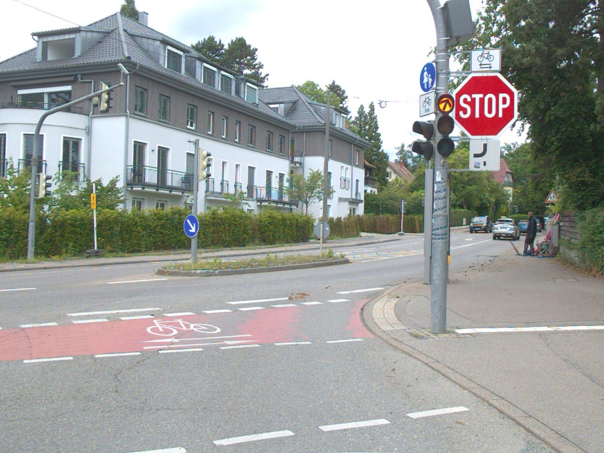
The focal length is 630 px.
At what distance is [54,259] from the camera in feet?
84.3

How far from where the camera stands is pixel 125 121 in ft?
117

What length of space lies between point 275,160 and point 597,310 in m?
42.2

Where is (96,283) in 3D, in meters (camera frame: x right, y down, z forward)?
(-4.81, 1.28, 15.09)

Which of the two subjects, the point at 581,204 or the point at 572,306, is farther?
the point at 581,204

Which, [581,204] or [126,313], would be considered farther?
[581,204]

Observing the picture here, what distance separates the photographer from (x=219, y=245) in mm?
33062

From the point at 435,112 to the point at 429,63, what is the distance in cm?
66

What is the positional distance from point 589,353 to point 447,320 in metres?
1.97

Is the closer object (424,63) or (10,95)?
(424,63)

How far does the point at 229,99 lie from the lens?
144 feet

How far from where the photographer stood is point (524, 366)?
22.0 feet

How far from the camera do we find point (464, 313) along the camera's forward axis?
1057 cm

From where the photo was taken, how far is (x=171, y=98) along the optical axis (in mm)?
39368

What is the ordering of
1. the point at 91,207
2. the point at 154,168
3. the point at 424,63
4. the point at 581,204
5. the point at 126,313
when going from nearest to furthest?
the point at 424,63, the point at 126,313, the point at 581,204, the point at 91,207, the point at 154,168

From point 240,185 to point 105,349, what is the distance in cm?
3979

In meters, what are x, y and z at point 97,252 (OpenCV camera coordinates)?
(-8.55, 1.04, 27.04)

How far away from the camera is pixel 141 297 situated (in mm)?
12342

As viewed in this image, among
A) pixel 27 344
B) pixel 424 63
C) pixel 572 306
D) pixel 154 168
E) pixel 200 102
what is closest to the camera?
pixel 27 344

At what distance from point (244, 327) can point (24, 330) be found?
295 cm

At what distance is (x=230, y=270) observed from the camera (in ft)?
56.7

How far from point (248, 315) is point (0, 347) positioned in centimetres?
374

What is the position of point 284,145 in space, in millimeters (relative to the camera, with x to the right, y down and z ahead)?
(-1506, -6556, 53501)
